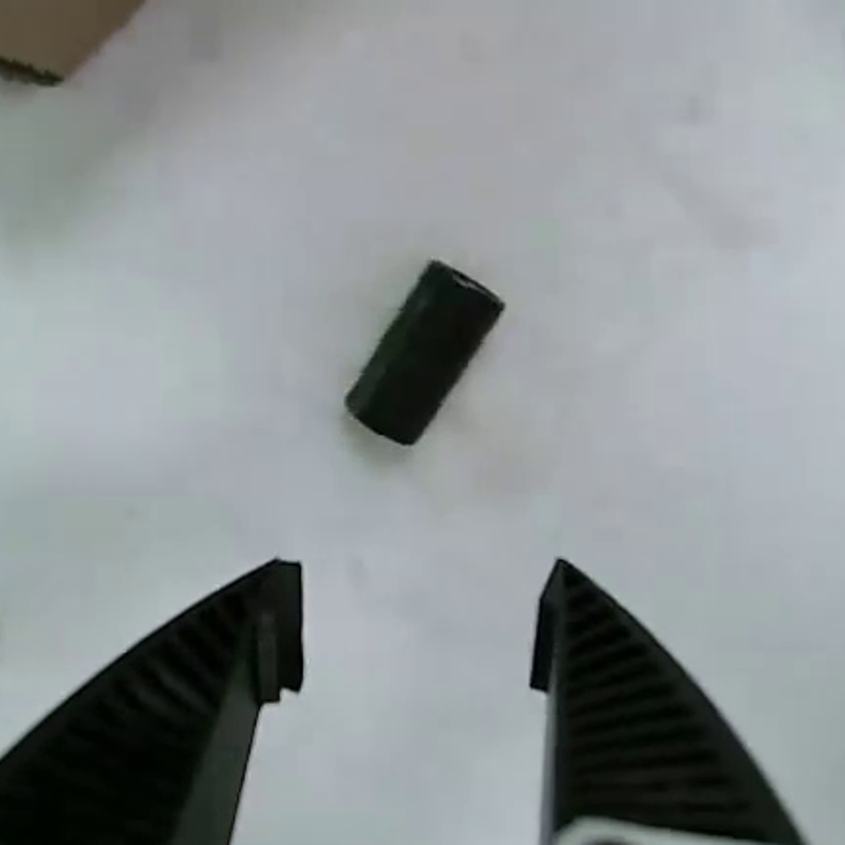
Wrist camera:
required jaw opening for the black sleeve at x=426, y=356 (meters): 0.018
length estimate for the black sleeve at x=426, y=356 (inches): 1.4
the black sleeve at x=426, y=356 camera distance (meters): 0.177
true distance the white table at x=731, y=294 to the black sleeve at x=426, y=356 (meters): 0.064
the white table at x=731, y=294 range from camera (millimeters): 180
